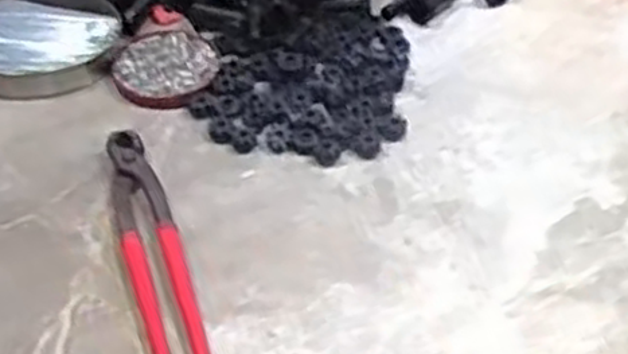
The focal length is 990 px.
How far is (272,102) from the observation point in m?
0.73

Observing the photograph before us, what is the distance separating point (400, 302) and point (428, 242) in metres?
0.05

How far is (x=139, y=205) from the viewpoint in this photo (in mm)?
658

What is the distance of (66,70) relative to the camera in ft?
2.41

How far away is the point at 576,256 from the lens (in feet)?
2.11

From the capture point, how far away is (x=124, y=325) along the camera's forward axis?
0.59 meters

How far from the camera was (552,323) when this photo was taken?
1.983ft

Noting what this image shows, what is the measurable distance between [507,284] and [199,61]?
29.4cm

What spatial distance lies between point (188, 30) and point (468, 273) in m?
0.30

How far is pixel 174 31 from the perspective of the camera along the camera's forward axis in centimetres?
78.1

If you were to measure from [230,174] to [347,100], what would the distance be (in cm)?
10.8

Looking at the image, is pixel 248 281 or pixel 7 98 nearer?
pixel 248 281

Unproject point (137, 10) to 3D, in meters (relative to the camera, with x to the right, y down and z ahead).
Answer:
(-0.140, -0.132, 0.787)

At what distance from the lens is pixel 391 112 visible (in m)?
0.73

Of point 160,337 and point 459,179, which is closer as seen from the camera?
point 160,337

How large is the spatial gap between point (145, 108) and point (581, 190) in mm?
315

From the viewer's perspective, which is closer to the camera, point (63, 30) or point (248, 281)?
point (248, 281)

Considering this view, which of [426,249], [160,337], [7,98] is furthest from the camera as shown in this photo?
[7,98]

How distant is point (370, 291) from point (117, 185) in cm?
18.7

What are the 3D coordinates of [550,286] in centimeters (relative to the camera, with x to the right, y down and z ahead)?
(14.8, 6.8, 62.5)

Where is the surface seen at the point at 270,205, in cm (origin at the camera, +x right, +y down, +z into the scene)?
(-2.9, 1.9, 66.4)

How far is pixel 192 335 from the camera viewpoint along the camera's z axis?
23.10 inches

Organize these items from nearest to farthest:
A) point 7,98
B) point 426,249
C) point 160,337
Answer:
point 160,337, point 426,249, point 7,98
